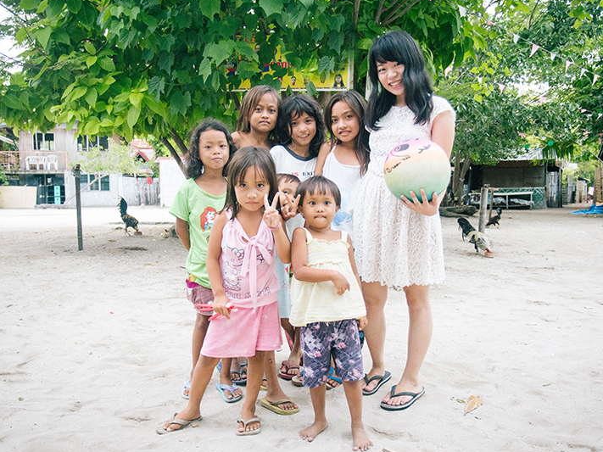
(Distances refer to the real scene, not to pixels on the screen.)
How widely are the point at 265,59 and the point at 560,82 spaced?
40.2ft

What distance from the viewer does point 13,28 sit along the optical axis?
682cm

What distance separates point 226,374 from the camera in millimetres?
2742

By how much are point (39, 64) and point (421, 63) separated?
5520mm

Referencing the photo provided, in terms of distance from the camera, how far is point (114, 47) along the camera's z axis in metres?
5.77

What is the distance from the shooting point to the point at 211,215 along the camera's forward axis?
2657 mm

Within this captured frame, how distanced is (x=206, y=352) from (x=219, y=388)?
529 mm

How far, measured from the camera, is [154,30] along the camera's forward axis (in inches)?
189

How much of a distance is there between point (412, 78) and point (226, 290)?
1445 millimetres

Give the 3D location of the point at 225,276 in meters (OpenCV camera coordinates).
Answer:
(-0.37, 0.24, 2.33)

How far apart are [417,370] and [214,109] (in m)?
4.22

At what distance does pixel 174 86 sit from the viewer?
537cm

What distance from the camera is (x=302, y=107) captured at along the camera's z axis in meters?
2.75

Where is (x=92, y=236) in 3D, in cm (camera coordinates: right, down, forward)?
(-494, 24, 1136)

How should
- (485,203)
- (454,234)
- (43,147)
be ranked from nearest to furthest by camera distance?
(485,203) → (454,234) → (43,147)

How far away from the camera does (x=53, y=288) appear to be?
556 cm

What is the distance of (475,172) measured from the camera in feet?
79.5

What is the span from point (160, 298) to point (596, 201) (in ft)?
78.1

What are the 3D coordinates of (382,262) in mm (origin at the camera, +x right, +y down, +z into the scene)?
(440, 198, 2532)

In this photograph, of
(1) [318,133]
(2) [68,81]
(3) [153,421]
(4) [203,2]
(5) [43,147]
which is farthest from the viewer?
(5) [43,147]

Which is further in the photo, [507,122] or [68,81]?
[507,122]

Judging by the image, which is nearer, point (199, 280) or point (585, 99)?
point (199, 280)

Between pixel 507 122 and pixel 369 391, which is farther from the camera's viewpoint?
pixel 507 122
